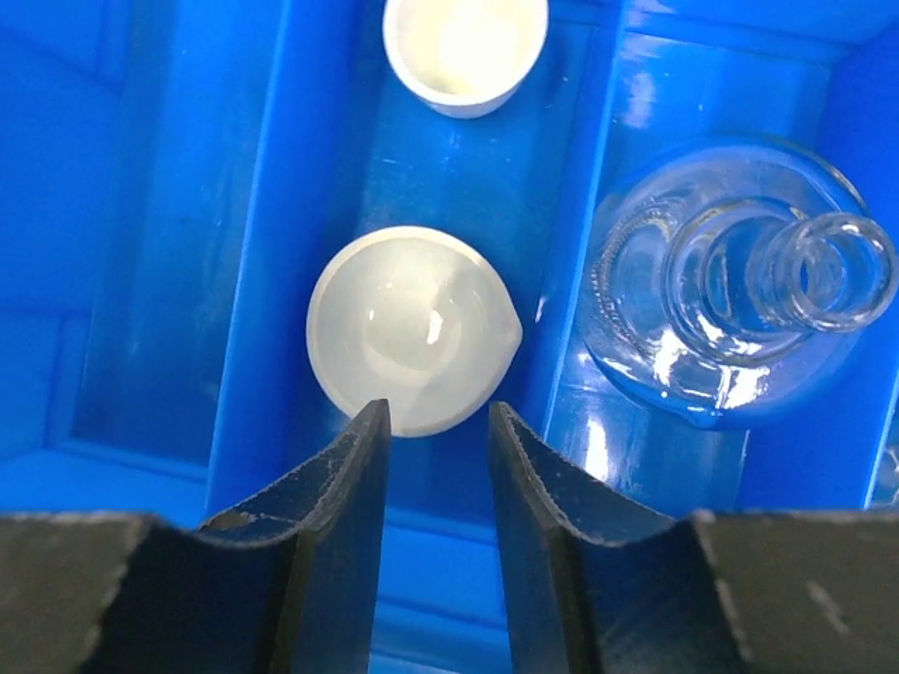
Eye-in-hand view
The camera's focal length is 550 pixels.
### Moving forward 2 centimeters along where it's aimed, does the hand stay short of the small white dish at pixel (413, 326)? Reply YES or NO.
YES

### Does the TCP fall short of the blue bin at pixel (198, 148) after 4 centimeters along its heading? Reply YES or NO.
YES

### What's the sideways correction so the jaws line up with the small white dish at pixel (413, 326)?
left 0.8 centimeters

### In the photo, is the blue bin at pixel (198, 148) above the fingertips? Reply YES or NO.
YES

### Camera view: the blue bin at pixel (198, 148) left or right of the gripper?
left

